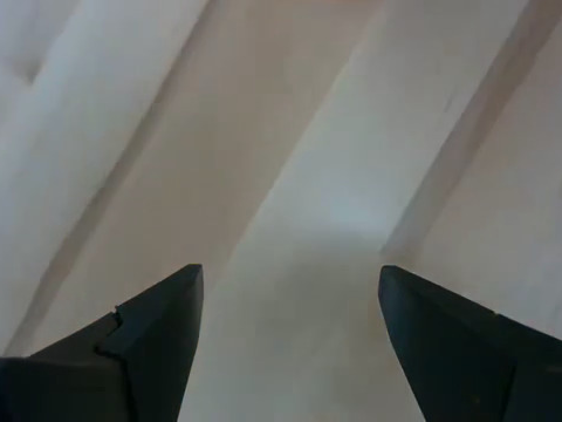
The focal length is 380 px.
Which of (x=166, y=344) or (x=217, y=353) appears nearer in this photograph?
(x=166, y=344)

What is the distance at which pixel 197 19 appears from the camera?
128mm

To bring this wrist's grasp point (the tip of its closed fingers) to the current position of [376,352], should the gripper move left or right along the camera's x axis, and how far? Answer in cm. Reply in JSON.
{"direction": "right", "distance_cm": 3.0}

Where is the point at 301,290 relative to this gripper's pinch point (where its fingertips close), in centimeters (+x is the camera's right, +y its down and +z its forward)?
(0.3, 0.7, 2.2)

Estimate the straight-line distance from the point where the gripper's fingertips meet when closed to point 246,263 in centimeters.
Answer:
2.6

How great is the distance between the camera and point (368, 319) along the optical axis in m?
0.134

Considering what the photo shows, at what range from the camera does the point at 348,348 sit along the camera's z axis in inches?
5.26

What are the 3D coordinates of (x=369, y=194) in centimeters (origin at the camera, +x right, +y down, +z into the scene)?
(3.0, -0.6, 13.4)

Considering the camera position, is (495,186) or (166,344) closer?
(166,344)

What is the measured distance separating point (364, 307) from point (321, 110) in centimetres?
7.0

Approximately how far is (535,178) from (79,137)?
0.526 ft

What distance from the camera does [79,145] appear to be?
125mm

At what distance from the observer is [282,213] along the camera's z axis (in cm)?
13.1

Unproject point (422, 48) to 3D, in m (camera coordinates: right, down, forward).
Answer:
(0.049, -0.057, 0.135)

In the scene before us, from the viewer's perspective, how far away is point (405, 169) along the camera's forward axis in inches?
5.32

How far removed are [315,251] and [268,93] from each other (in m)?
0.057

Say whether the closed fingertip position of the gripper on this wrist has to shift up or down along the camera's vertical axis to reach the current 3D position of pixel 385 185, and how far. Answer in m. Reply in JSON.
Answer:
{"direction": "up", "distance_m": 0.029}

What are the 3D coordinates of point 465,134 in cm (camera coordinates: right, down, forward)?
(6.5, -2.7, 13.7)

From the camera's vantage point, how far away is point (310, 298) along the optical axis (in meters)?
0.132

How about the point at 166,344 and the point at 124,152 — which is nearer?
the point at 166,344

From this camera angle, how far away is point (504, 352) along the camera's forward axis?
62 millimetres

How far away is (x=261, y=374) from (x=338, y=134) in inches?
3.45

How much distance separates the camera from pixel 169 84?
0.419ft

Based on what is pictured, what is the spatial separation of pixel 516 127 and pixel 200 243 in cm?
11.8

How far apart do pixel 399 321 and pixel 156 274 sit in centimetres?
7.9
